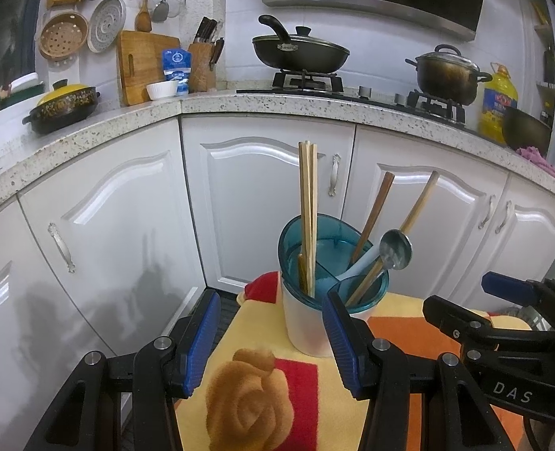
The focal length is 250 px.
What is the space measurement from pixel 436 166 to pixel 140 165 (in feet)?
2.242

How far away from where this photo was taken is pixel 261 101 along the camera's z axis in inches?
19.49

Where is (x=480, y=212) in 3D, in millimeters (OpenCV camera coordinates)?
(543, -45, 492)

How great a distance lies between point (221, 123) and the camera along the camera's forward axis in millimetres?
567

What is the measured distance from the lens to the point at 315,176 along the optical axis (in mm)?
264

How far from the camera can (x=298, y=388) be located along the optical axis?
0.782 ft

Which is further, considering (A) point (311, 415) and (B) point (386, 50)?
(B) point (386, 50)

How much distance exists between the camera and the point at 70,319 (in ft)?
1.051

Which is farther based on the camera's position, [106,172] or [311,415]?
[106,172]

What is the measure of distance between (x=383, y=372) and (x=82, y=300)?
518 mm

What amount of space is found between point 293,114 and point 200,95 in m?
0.267

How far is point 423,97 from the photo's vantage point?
2.159 ft

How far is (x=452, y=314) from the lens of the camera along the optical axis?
0.361 feet

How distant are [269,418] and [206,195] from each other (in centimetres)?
61.2

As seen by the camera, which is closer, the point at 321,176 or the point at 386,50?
the point at 321,176

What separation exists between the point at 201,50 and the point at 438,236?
101.7cm

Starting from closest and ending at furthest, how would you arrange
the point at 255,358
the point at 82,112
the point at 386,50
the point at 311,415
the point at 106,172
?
the point at 311,415
the point at 255,358
the point at 106,172
the point at 82,112
the point at 386,50

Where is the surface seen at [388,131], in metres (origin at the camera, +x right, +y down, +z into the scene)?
(0.244, -0.210, 0.475)

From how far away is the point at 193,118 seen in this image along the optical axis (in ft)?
1.881

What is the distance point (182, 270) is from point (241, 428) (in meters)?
0.623

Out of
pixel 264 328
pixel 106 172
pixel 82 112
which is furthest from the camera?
pixel 82 112

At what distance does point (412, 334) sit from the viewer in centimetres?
29.6

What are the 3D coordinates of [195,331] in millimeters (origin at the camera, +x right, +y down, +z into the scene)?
(-30, 39, 82)
